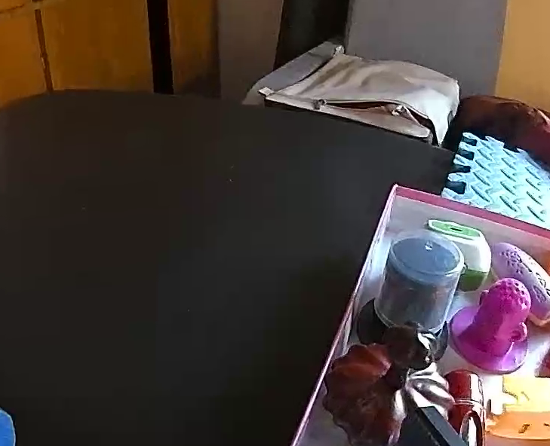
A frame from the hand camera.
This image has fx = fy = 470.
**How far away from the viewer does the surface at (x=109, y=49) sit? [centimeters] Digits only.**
100.9

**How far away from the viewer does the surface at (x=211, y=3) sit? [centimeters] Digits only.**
136.5

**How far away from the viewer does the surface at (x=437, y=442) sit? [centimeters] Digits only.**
9.3

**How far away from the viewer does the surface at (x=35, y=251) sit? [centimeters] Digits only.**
36.9

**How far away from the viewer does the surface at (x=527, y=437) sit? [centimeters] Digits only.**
20.4

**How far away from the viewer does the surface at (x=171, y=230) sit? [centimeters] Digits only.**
39.5

